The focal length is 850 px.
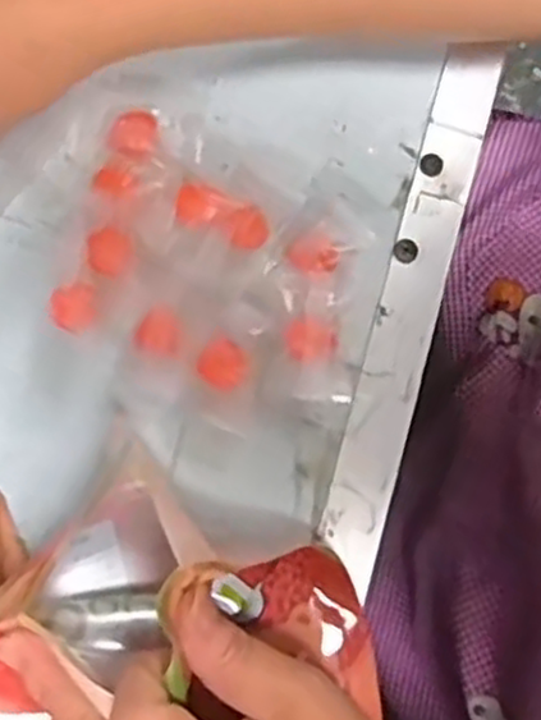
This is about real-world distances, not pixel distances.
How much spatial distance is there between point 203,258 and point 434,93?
123 millimetres

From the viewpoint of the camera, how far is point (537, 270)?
41.8 centimetres

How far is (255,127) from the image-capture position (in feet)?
1.174

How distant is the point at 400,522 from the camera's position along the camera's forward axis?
502 mm

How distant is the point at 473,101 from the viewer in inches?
14.08

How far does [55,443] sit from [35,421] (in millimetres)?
12

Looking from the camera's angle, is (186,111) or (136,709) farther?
(186,111)

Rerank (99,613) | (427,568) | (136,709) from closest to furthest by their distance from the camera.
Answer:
(136,709), (99,613), (427,568)

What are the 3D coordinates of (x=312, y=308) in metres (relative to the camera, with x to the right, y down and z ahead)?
(0.017, -0.022, 0.337)

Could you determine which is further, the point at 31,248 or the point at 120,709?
the point at 31,248

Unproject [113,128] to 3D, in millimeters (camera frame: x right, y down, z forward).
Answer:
(-66, -98, 347)

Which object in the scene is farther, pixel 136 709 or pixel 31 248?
pixel 31 248

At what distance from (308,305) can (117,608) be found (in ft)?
0.437

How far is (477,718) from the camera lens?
43.0cm

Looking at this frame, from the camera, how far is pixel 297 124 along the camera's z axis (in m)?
0.358

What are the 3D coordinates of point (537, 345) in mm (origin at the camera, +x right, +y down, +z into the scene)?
(133, -9, 423)

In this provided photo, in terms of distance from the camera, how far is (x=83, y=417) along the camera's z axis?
0.359 metres

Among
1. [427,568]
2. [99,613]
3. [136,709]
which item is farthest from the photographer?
[427,568]

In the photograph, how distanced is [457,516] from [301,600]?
0.451 ft

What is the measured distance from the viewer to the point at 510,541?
0.409 metres

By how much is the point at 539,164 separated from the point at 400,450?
176 millimetres

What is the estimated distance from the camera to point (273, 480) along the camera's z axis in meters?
0.354

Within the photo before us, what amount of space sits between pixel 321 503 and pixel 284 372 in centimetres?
5.4
